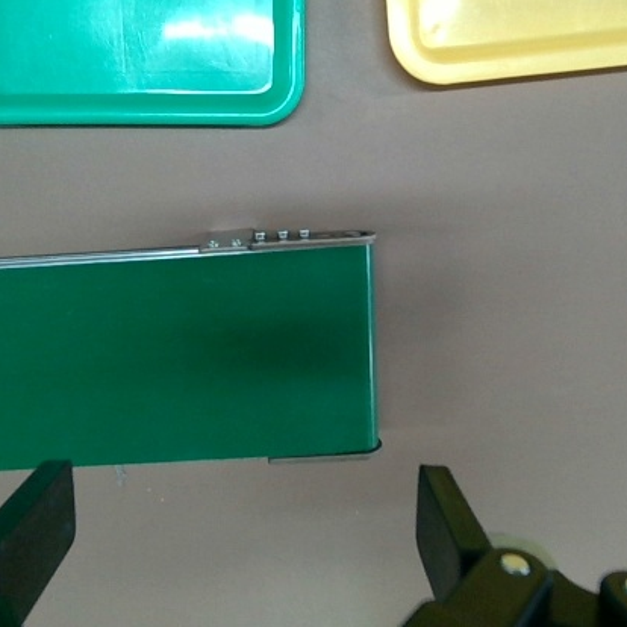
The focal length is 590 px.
Input: Fingertips to the yellow tray near [559, 50], what's the distance? Answer in centimeters.
Output: Approx. 36.6 cm
Input: Current distance from fingertips to the green tray near [105, 97]? Answer in centimeters.
Output: Approx. 33.3 cm
